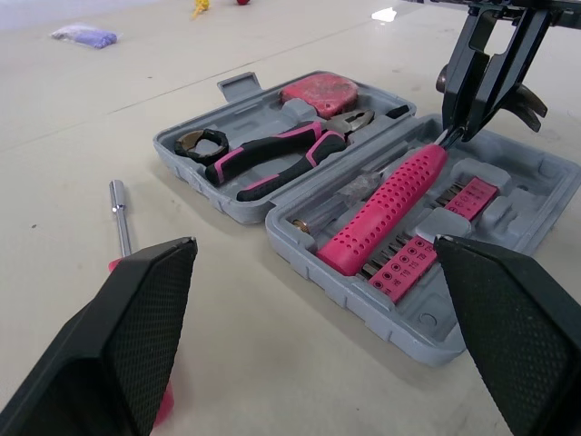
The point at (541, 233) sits 0.196 m from the camera.
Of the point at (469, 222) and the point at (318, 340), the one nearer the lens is the point at (318, 340).
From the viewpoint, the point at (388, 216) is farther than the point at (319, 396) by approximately 0.052 m.
